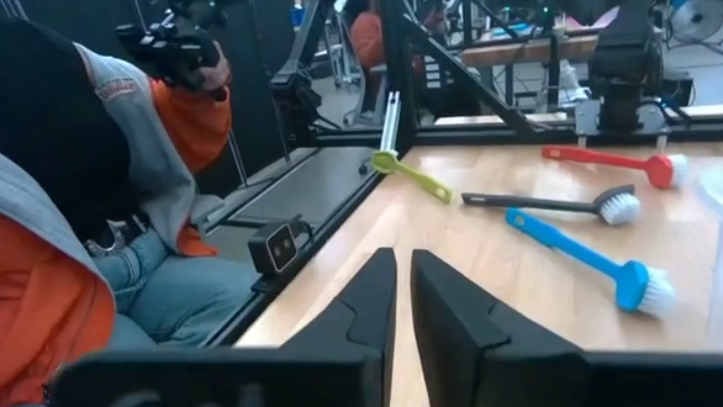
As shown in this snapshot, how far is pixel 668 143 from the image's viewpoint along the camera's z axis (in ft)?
1.98

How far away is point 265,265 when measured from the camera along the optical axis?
1.471ft

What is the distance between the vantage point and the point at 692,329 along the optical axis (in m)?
0.28

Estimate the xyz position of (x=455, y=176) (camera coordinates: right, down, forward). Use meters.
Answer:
(0.154, -0.043, 0.653)

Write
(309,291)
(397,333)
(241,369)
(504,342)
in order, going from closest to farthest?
(241,369) < (504,342) < (397,333) < (309,291)

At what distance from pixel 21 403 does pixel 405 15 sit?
823 millimetres

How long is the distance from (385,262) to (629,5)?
0.64 m

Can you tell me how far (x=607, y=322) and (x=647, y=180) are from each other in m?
0.29

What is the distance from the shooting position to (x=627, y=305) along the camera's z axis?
302 mm

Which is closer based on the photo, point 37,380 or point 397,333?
point 397,333

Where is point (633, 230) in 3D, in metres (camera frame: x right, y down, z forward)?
(0.277, 0.027, 0.401)

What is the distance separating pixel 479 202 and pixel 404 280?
0.17m

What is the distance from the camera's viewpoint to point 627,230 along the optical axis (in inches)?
15.86

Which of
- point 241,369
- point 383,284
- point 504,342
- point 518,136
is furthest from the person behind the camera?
point 518,136

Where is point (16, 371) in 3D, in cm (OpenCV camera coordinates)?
(-43.8, 21.4, 50.6)

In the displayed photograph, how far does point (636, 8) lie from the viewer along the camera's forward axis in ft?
1.78

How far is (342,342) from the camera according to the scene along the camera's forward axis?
61 millimetres

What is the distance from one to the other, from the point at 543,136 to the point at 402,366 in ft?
1.91

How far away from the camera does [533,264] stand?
1.231 feet

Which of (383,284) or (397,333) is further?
(397,333)

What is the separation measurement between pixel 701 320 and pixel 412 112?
59.2 cm

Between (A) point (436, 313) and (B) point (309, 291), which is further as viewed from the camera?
(B) point (309, 291)

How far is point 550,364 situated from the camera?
0.04 metres
